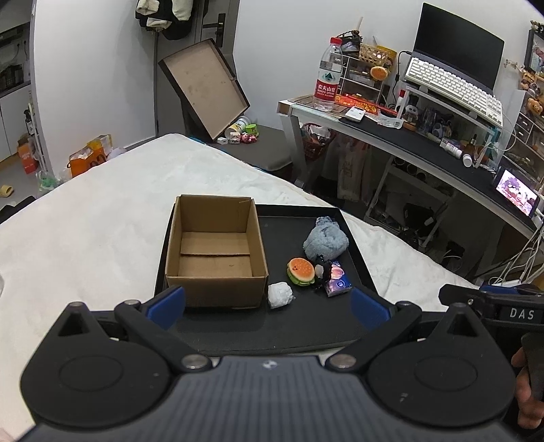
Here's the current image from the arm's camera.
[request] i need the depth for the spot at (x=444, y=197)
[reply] 75.6 centimeters.
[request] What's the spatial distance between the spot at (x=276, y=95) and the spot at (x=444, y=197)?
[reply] 89.2 centimeters.
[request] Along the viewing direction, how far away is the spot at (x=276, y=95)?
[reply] 113.3 centimeters.
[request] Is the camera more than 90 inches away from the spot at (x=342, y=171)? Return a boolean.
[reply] False
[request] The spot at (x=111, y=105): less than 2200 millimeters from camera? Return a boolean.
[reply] True
